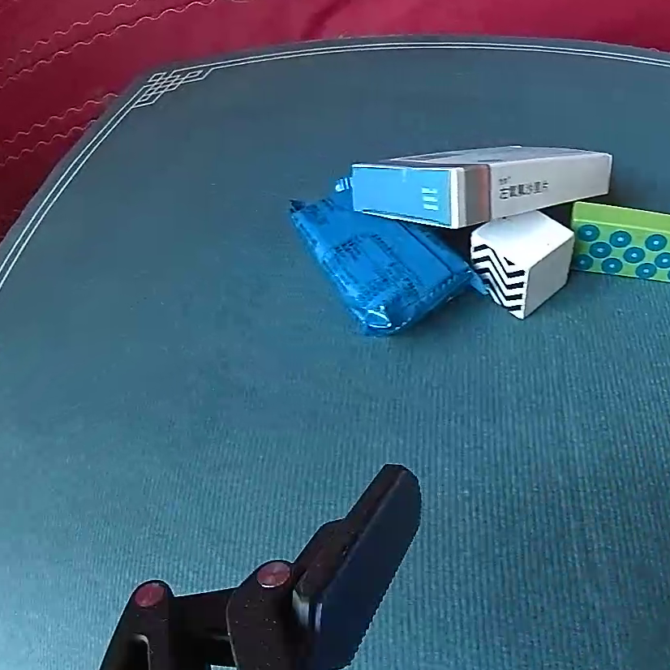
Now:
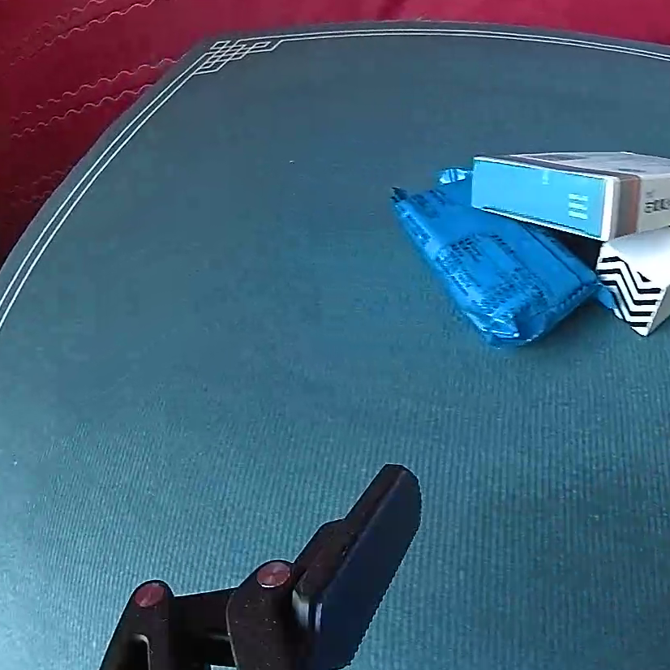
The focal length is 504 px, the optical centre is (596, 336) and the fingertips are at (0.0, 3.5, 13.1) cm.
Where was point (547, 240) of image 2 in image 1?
[423, 235]
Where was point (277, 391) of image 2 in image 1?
[198, 397]
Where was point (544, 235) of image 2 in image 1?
[419, 231]
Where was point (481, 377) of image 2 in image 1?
[363, 367]
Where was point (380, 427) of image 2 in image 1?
[281, 422]
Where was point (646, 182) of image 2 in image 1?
[498, 169]
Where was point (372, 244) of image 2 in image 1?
[278, 254]
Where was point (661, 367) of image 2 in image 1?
[537, 349]
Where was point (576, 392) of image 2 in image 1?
[450, 376]
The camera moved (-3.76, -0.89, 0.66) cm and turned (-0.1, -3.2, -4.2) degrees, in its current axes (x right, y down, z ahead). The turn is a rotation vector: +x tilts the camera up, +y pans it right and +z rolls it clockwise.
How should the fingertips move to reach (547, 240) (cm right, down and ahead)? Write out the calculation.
In image 1: (423, 235)
Lens distortion: too large to triangulate
Depth ~ 19.1 cm
Right of the camera = (x - centre x) * depth / focal length = (547 - 596) * 19.1 / 504 = -1.9 cm
Down from the camera = (y - centre y) * depth / focal length = (240 - 336) * 19.1 / 504 = -3.6 cm
Offset = (right, down, depth) - fingertips = (-1.9, -3.6, 19.1) - (0.0, 3.5, 13.1) = (-1.9, -7.1, 6.0) cm
Between the fingers? no
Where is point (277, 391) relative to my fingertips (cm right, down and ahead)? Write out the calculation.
In image 1: (198, 397)
Lens distortion: too large to triangulate
Depth ~ 15.3 cm
Right of the camera ~ -11.4 cm
Down from the camera ~ 2.0 cm
Offset = (right, down, depth) - fingertips = (-11.4, 2.0, 15.3) - (0.0, 3.5, 13.1) = (-11.4, -1.5, 2.2) cm
Between the fingers? no
